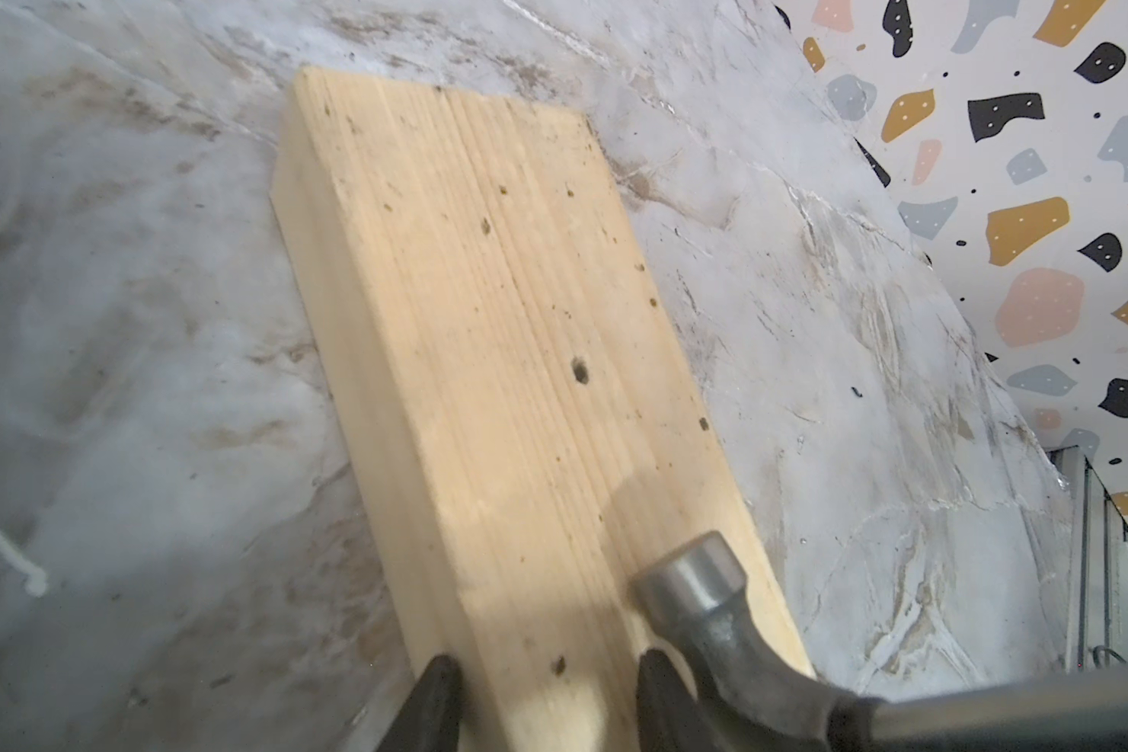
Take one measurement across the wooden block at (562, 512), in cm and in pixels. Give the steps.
True span ≈ 13.3 cm
Edge pixels: (428, 86), (637, 750)
Span in pixels = √((637 - 428)² + (750 - 86)²) = 696 px
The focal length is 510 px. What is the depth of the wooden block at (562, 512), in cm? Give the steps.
Depth = focal length × true span / span in pixels = 510 × 13.3 / 696 = 9.7 cm
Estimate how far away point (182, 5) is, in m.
0.134
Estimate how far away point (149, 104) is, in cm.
12.1
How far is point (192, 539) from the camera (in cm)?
10.0
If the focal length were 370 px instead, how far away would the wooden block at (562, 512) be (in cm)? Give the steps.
Depth = focal length × true span / span in pixels = 370 × 13.3 / 696 = 7.1 cm
